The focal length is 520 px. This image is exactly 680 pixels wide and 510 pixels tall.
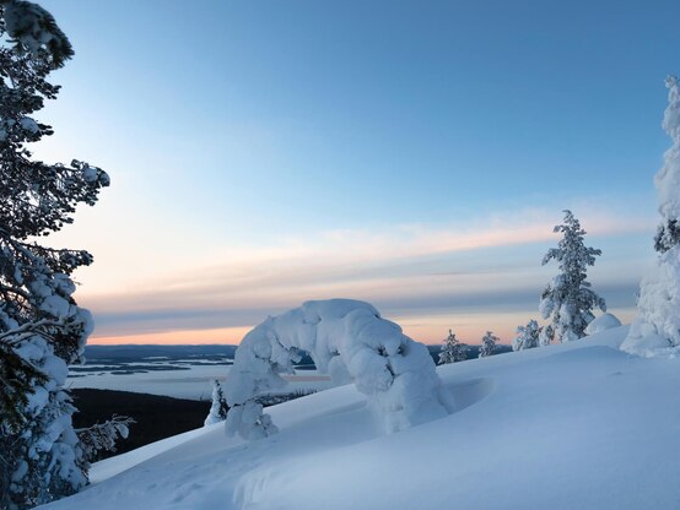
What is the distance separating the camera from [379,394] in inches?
392

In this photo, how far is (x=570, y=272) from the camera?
32.0 metres

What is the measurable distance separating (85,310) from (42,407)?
8.14 feet

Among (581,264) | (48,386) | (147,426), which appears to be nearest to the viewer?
(48,386)

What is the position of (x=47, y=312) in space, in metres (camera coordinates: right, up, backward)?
(-6.91, -1.35, -12.18)

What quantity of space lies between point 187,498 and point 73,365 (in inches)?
323

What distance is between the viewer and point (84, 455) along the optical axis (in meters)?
15.8

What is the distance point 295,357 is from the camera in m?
11.8

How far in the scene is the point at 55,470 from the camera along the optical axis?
1270cm

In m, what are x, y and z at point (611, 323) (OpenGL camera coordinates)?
(13.09, -3.28, -24.72)

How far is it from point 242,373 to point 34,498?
19.9 feet

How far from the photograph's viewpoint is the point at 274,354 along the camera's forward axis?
38.8ft

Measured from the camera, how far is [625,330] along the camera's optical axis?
18.5m

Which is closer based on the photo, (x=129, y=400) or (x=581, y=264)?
(x=581, y=264)

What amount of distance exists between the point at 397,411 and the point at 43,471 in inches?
362

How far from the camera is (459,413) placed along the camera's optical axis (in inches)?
335

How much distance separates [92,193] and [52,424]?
19.8ft

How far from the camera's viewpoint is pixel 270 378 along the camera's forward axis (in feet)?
40.6

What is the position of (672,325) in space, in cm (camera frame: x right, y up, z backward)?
(788, -167, -1218)

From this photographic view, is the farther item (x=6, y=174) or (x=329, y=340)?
(x=6, y=174)

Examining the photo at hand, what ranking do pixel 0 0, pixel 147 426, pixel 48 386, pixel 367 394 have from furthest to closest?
1. pixel 147 426
2. pixel 48 386
3. pixel 367 394
4. pixel 0 0

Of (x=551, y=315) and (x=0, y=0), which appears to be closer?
(x=0, y=0)

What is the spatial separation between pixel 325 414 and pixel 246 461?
3.75 metres
